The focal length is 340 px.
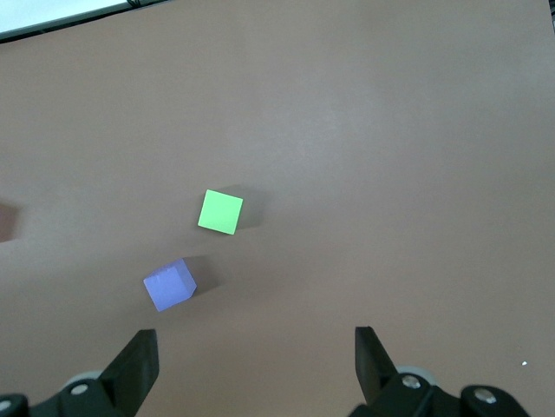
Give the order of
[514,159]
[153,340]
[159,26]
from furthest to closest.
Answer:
[514,159] → [159,26] → [153,340]

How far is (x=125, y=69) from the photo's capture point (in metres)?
0.579

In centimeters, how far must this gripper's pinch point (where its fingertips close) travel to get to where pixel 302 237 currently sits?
45.4

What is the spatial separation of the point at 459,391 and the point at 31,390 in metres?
0.809

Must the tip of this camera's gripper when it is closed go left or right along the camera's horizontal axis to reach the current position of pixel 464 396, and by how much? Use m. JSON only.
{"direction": "right", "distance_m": 0.065}

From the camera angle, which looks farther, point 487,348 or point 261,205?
point 487,348

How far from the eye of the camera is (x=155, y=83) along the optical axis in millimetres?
583

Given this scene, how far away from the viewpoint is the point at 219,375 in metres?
0.628

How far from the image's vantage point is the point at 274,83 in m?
0.592

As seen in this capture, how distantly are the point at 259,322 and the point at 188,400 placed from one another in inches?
7.96

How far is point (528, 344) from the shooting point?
0.651 meters

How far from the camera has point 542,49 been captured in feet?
1.993

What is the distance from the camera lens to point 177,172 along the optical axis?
59.5 centimetres

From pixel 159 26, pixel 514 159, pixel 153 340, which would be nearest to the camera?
pixel 153 340

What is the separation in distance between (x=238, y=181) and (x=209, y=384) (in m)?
0.385

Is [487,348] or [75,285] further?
[487,348]

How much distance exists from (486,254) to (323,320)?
13.17 inches

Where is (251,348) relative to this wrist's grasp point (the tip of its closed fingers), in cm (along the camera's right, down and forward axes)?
(-4.3, 20.0, 46.3)

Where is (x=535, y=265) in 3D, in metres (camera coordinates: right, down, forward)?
(0.492, 0.107, 0.639)

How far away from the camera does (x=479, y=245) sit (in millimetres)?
631

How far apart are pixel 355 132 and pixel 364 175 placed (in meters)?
0.080

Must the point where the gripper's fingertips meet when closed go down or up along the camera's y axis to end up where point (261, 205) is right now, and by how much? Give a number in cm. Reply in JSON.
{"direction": "up", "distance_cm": 6.8}

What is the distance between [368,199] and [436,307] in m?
0.247

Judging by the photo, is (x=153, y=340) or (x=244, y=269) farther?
(x=244, y=269)

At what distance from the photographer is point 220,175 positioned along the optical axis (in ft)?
1.965

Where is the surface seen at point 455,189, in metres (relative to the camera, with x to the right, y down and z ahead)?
(0.328, -0.037, 0.621)

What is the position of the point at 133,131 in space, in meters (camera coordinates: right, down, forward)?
(-0.257, -0.137, 0.587)
